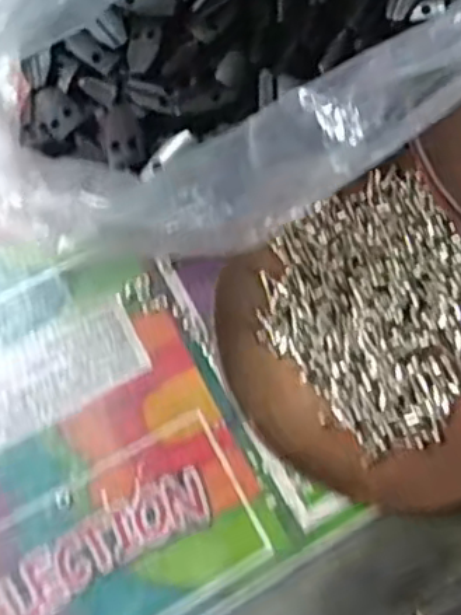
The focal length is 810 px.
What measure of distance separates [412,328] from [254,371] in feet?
0.180

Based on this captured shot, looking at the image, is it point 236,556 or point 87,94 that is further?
point 87,94

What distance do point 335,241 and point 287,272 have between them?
0.019 m

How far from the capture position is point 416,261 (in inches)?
10.68

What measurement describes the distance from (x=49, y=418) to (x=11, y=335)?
31 mm

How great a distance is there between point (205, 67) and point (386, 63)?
0.075 meters

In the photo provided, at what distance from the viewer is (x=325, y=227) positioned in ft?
0.903

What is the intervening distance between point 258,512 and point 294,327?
5.7 centimetres

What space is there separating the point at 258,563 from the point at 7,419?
91mm

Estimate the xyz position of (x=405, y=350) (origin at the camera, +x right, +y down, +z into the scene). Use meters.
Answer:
(0.058, 0.014, 0.269)

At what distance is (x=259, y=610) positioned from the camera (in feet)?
0.827

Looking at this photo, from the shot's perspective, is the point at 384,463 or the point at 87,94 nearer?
the point at 384,463

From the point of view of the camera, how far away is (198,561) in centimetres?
25.9

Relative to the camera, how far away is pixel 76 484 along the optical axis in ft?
0.878

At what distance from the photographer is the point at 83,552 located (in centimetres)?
26.2

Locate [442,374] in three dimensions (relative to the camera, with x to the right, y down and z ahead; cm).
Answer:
(6.9, 2.1, 26.6)

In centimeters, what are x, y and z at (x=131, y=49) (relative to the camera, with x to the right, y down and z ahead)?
(-3.7, -9.6, 29.5)

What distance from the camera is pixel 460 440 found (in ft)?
0.845

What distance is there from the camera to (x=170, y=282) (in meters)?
0.285

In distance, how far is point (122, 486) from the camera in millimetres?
267

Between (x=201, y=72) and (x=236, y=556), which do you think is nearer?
(x=236, y=556)
